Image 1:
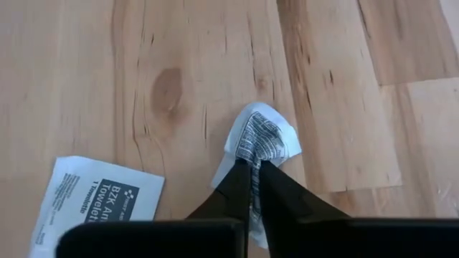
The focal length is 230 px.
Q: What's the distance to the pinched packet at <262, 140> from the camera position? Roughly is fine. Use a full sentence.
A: The pinched packet at <262, 140> is at a depth of 9 centimeters.
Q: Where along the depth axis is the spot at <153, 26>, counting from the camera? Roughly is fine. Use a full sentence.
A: Seen from the camera, the spot at <153, 26> lies at a depth of 10 centimeters.
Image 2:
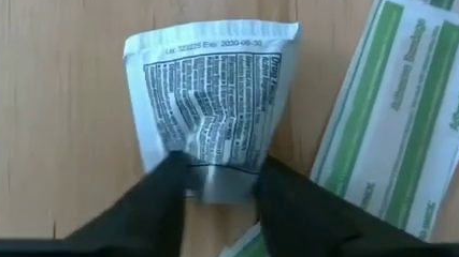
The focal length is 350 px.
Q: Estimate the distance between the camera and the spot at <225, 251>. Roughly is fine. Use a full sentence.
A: The camera is separated from the spot at <225, 251> by 10 centimeters.
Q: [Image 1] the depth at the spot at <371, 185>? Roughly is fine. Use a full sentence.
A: In camera coordinates, the spot at <371, 185> has a depth of 9 centimeters.
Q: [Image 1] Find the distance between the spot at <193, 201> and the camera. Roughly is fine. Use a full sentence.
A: Relative to the camera, the spot at <193, 201> sits at a depth of 9 centimeters.
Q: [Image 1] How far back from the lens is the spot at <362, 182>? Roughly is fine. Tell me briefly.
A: The spot at <362, 182> is at a depth of 9 centimeters.
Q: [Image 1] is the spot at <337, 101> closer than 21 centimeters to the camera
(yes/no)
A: Yes.
